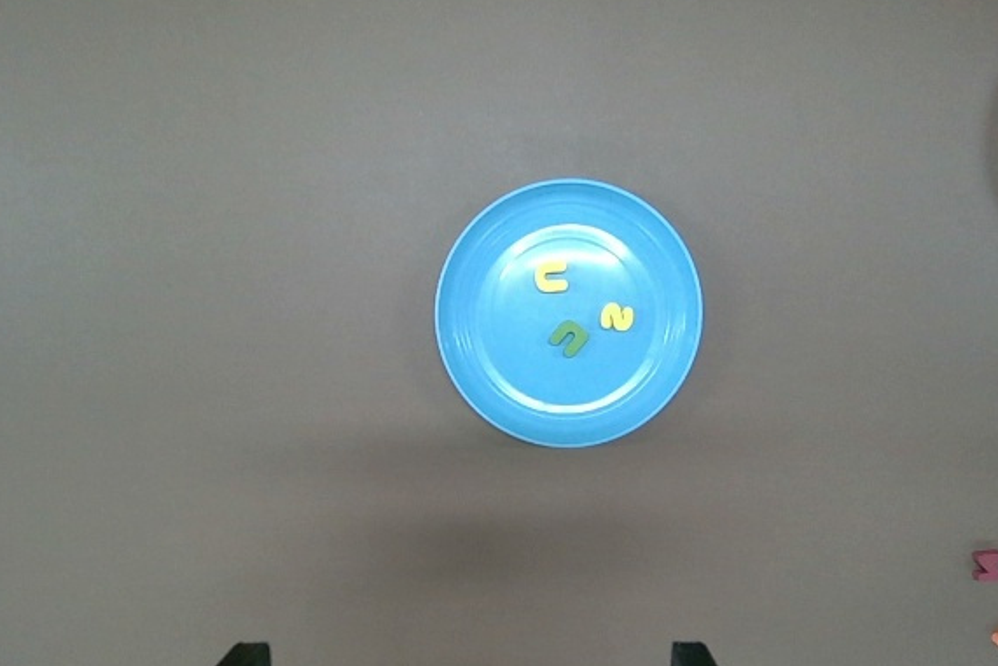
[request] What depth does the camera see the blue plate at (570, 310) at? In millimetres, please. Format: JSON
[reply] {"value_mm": 518}
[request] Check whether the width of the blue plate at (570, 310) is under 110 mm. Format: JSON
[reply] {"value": false}
